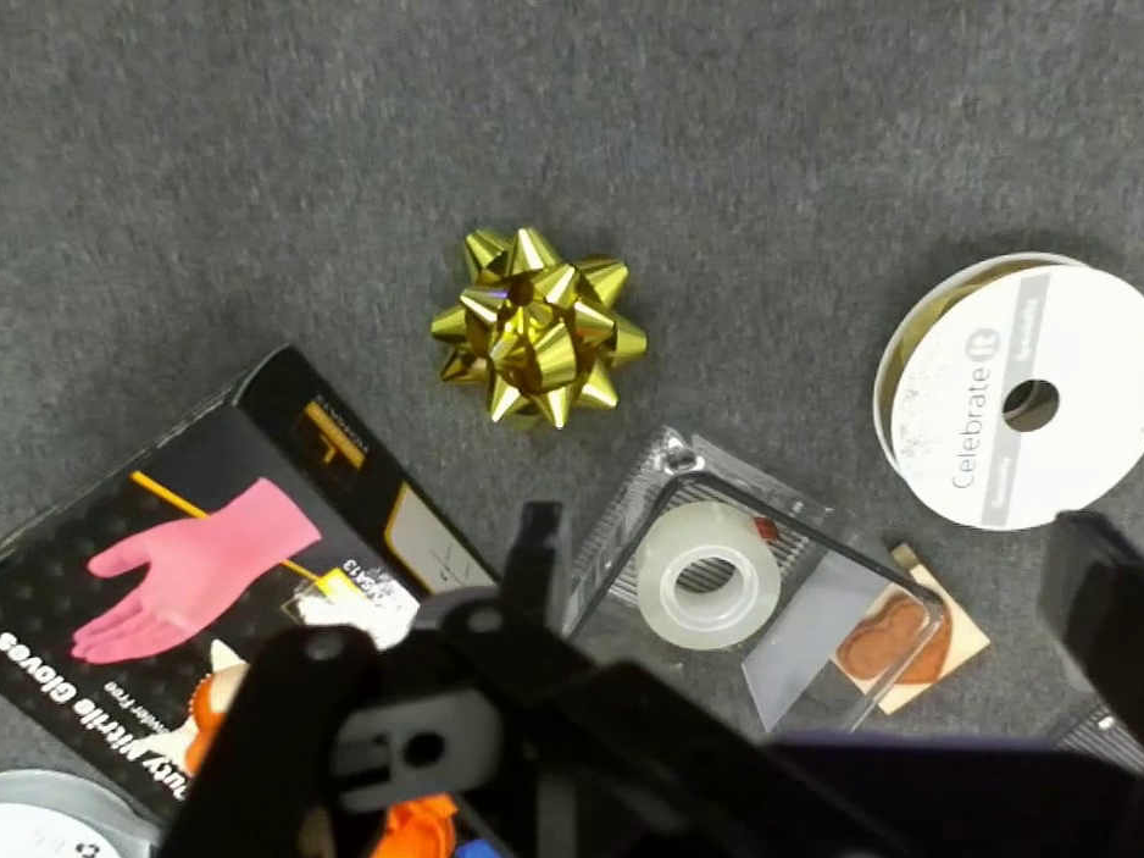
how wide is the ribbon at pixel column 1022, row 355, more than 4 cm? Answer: yes
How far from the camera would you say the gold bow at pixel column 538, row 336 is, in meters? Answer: roughly 0.28 m
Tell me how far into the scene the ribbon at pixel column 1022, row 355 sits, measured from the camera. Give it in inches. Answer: roughly 12 in
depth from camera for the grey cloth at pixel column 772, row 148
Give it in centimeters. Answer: roughly 29 cm
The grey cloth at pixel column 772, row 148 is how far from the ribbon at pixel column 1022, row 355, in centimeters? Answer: roughly 11 cm
